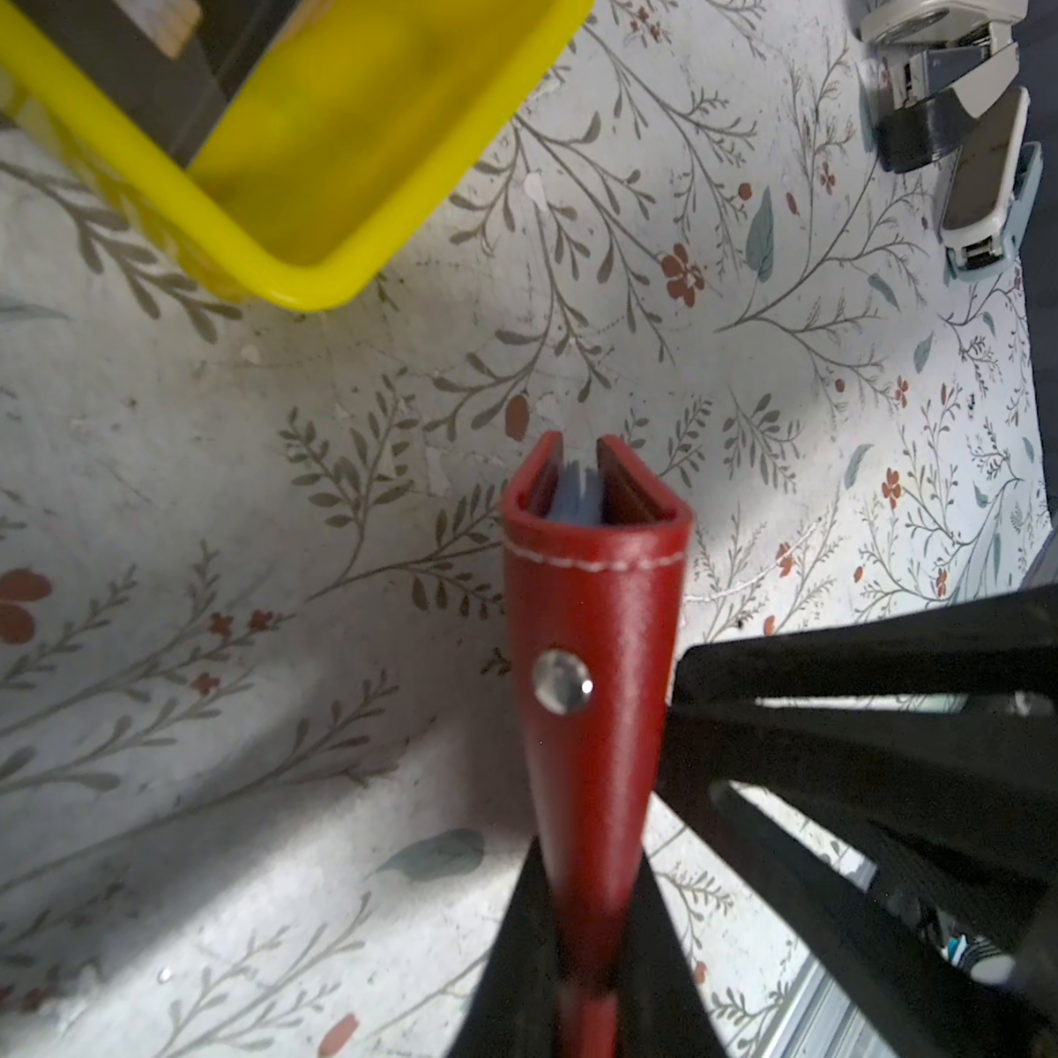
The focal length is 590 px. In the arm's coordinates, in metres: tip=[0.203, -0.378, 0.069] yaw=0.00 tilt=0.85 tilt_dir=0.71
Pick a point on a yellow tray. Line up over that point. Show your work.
Yellow tray: pixel (327, 126)
Going straight down, the gripper lands at: (432, 778)
Error right in the image ~ -0.027 m
Error up in the image ~ 0.127 m
Image right, in the arm's axes = (cos(yaw), sin(yaw)) = (cos(0.00), sin(0.00)) = (1.000, 0.000)
Image up, in the arm's axes = (-sin(yaw), cos(yaw)) = (0.000, 1.000)
Move = error right * image right + error up * image up = -0.027 * (1.000, 0.000) + 0.127 * (0.000, 1.000) = (-0.027, 0.127) m
Goal = tip + move = (0.203, -0.378) + (-0.027, 0.127) = (0.176, -0.251) m
Distance to move = sqrt((-0.027)**2 + 0.127**2) = 0.130 m
Lined up before the move (within 0.02 m)? 0.130 >= 0.02, so no
